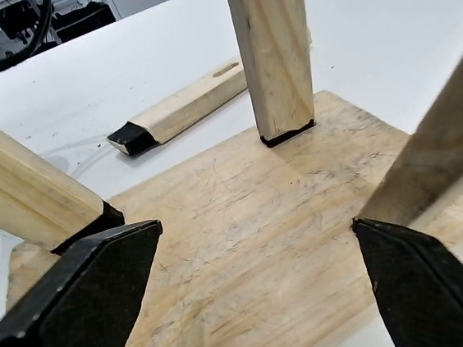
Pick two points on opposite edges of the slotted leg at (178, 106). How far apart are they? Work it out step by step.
Physical size ~ 3.2 cm
Edges: (171, 95), (190, 126)
Size in the image = sqrt((190 - 171)**2 + (126 - 95)**2) = 36 px
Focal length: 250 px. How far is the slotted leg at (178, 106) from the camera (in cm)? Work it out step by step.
Depth = focal length * physical size / size in the image = 250 * 3.2 / 36 = 22.2 cm
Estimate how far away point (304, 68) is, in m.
0.160
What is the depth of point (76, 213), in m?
0.146
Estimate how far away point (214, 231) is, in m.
0.139
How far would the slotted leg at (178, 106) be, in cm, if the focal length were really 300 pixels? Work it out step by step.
Depth = focal length * physical size / size in the image = 300 * 3.2 / 36 = 26.7 cm
